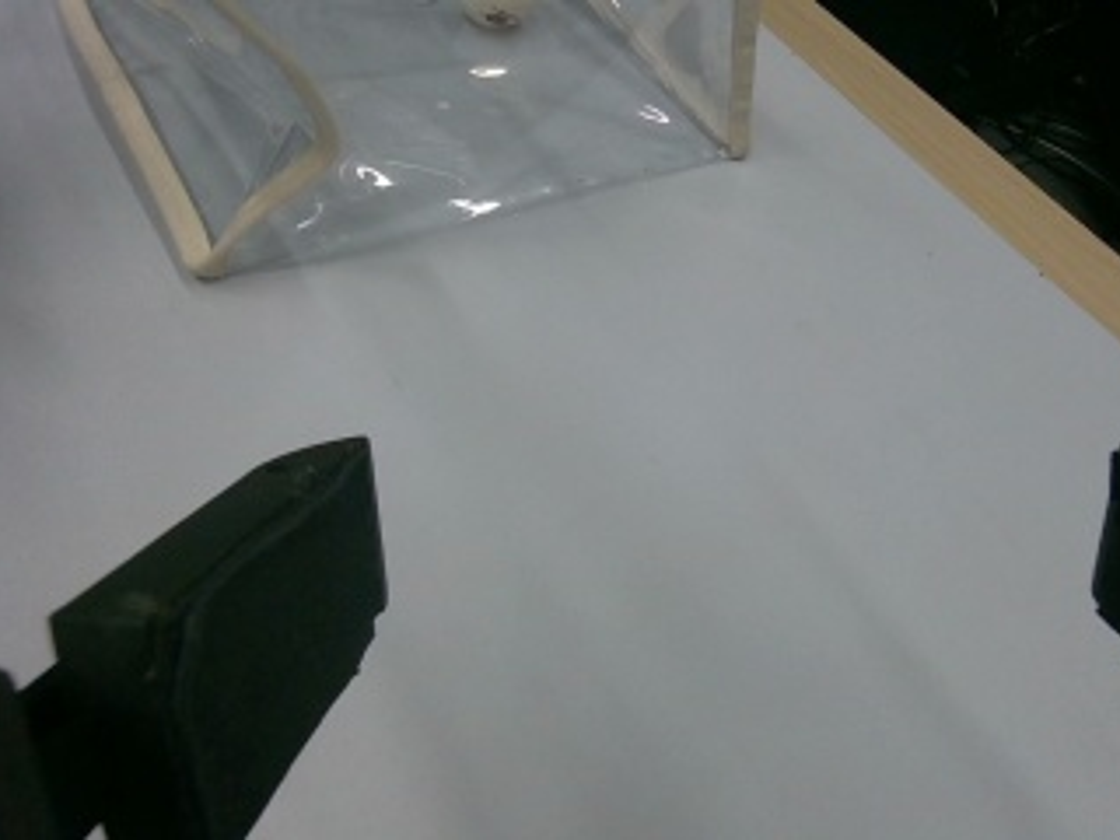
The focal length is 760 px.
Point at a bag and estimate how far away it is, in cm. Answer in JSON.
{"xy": [435, 75], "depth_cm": 36.4}
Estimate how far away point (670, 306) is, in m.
0.306
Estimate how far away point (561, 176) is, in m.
0.339
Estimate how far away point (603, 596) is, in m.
0.229
